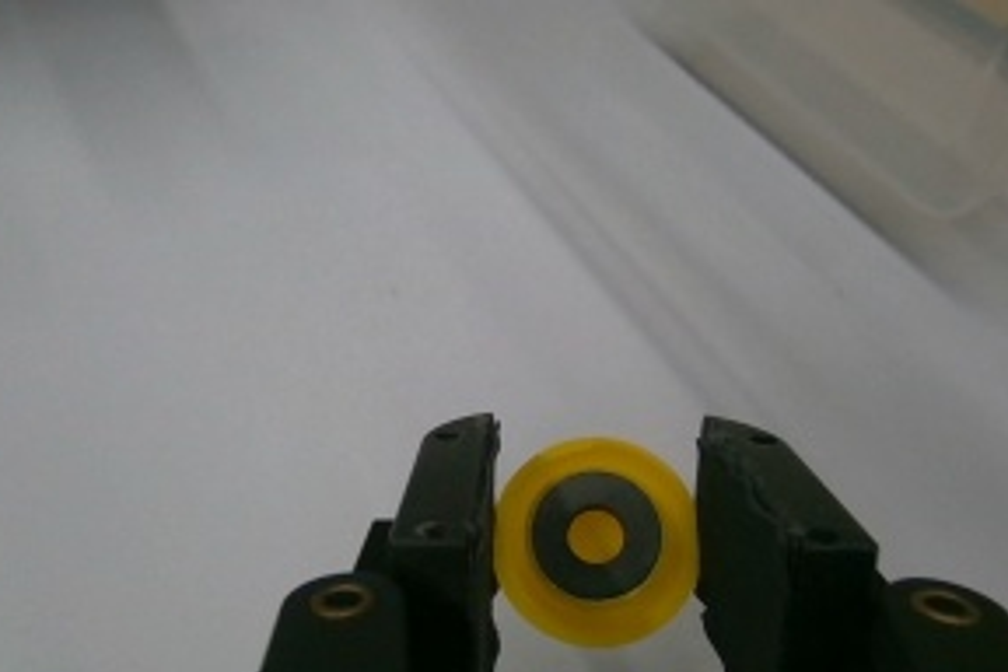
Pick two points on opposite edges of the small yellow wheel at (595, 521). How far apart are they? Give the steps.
True span ≈ 2.3 cm
Opposite edges: (595, 439), (595, 645)
Span in pixels = 645 - 439 = 206 px
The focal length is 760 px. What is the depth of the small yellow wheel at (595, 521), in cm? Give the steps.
Depth = focal length · true span / span in pixels = 760 · 2.3 / 206 = 8.5 cm
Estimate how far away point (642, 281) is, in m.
0.18
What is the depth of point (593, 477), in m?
0.09
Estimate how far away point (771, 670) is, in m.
0.07
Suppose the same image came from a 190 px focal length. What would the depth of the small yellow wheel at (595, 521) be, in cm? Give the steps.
Depth = focal length · true span / span in pixels = 190 · 2.3 / 206 = 2.1 cm
